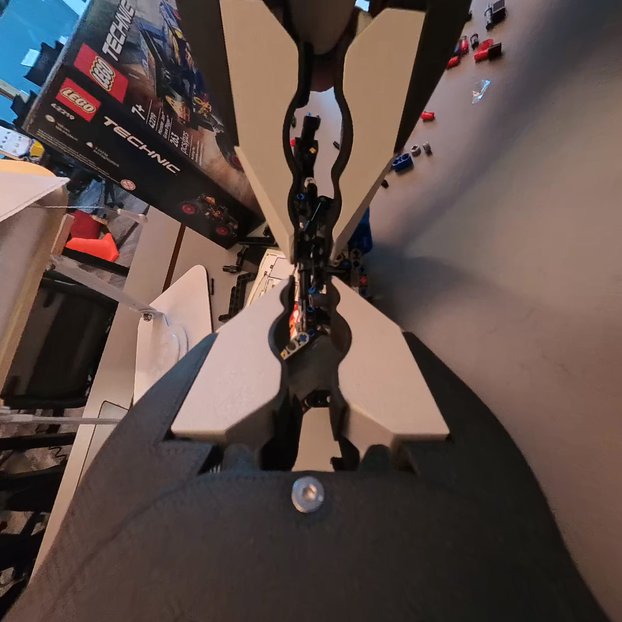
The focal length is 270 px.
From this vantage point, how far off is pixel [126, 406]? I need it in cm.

Looks like 38.2 cm.

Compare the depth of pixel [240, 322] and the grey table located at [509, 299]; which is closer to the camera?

The closer one is pixel [240, 322].

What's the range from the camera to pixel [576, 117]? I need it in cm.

16.6 cm or so.

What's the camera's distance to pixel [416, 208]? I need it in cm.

The camera is 21.1 cm from pixel [416, 208].

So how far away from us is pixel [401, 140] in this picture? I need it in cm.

Depth: 10.8 cm.

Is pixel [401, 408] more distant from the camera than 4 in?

no

